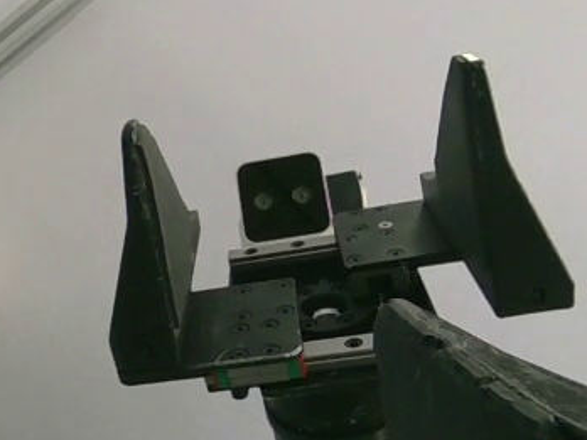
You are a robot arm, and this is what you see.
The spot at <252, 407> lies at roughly 59.7 cm from the camera.
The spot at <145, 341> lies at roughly 22.1 cm from the camera.
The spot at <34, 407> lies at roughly 59.8 cm from the camera.
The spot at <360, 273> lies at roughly 27.0 cm from the camera.
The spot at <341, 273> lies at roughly 29.6 cm from the camera.
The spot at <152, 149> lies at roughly 21.1 cm from the camera.
